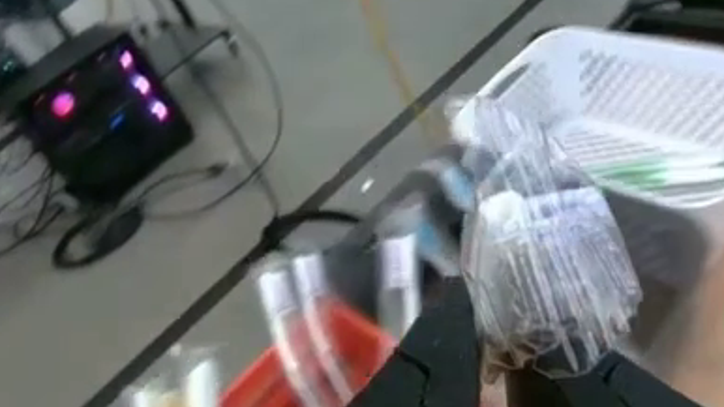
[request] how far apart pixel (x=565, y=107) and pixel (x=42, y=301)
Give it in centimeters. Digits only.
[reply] 199
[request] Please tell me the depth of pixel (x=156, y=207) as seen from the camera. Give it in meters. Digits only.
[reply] 2.22
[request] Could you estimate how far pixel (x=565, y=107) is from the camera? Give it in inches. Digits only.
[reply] 20
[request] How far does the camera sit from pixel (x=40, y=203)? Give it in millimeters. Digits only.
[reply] 2509
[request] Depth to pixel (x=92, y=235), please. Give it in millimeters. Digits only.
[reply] 2226
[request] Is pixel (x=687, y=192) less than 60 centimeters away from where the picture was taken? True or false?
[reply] True
